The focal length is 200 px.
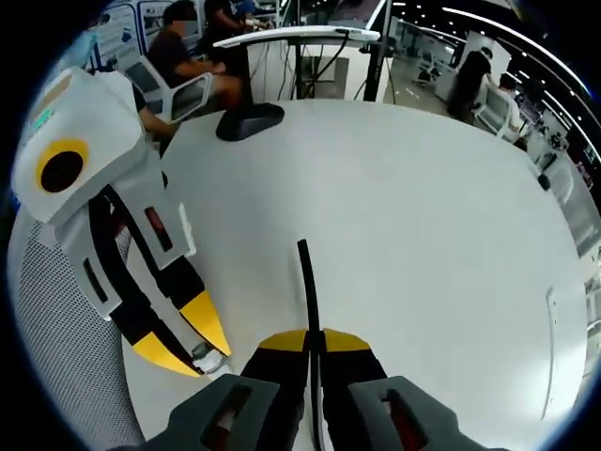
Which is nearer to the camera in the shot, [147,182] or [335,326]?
[147,182]

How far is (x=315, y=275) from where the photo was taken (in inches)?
5.91

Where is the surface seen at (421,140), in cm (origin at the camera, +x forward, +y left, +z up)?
(25.8, -18.1, 14.9)

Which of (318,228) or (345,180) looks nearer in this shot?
(318,228)

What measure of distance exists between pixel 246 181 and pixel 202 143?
0.401ft

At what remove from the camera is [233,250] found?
15.8cm

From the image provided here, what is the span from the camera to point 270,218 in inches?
6.87

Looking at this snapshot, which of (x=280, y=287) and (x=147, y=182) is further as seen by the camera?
(x=280, y=287)

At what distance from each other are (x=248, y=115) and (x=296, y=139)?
0.245 ft

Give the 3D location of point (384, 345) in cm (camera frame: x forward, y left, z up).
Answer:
(12.3, -5.6, -8.3)

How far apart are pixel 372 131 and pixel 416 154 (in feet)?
0.241

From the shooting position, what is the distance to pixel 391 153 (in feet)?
0.758

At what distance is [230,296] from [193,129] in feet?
0.939

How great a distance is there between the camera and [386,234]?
17.0 centimetres

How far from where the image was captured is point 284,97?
3.850 feet

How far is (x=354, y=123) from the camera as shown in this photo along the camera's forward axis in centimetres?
26.5

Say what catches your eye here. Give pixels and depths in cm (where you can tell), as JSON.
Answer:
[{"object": "cable", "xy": [307, 282]}, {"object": "gland", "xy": [208, 361], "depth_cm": 9.3}]

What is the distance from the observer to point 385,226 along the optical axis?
0.174 m
